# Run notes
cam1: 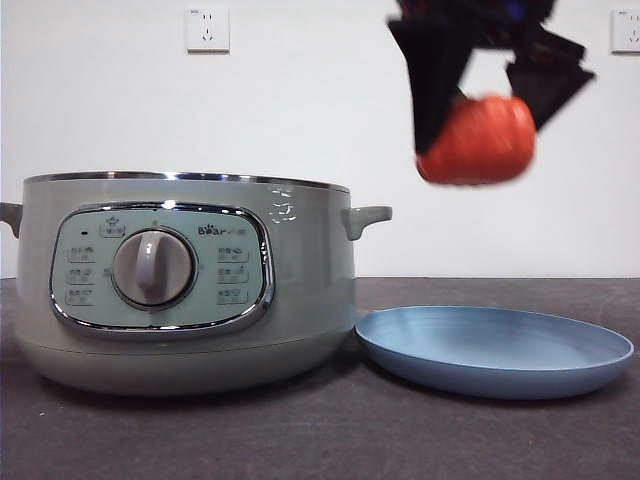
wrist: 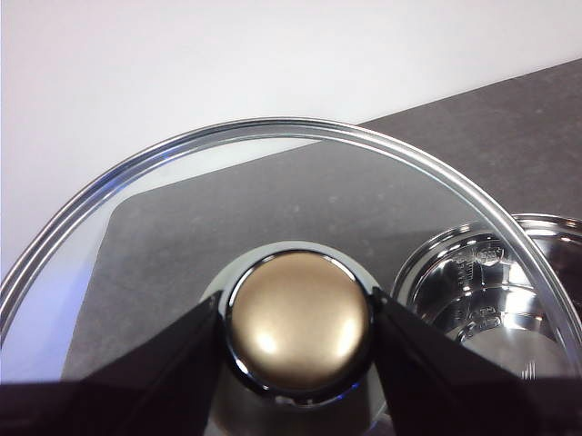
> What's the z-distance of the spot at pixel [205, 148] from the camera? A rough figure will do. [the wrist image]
around 16 cm
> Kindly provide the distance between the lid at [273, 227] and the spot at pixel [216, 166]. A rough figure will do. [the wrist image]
around 24 cm
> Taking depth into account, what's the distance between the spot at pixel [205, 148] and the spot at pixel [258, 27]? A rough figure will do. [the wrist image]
around 61 cm
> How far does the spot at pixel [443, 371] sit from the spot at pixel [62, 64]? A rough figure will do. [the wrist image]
around 80 cm
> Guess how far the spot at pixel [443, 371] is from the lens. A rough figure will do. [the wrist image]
around 8 cm
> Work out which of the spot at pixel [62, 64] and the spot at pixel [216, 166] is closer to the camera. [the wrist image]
the spot at pixel [62, 64]
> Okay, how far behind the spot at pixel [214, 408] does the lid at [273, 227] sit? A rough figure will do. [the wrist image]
around 59 cm
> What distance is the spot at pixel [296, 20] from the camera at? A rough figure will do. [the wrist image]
around 70 cm
